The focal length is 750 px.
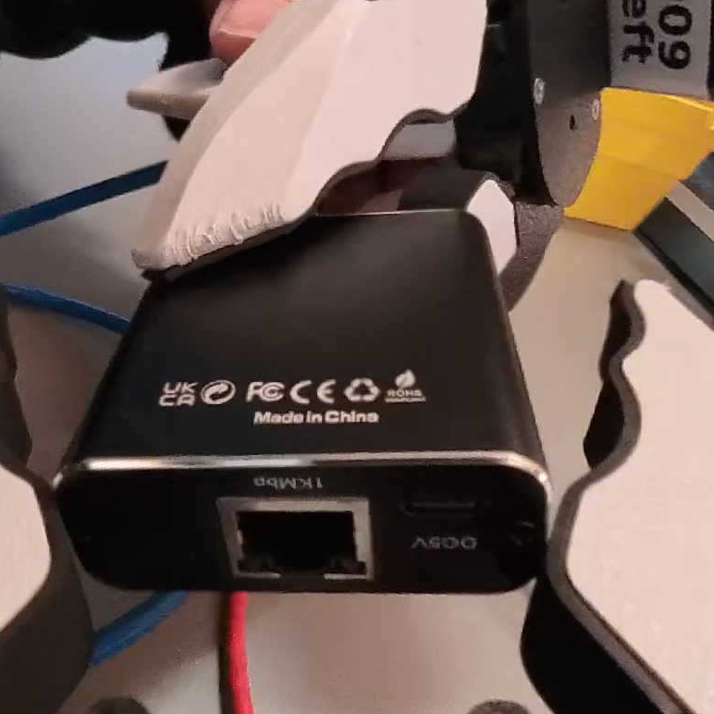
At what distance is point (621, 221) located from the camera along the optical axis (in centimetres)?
54.7

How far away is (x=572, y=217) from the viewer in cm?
53.2

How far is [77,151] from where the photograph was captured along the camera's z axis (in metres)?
0.323

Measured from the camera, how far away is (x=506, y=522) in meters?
0.082

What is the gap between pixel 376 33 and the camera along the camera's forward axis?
119 mm

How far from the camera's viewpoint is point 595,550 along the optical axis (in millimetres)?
78
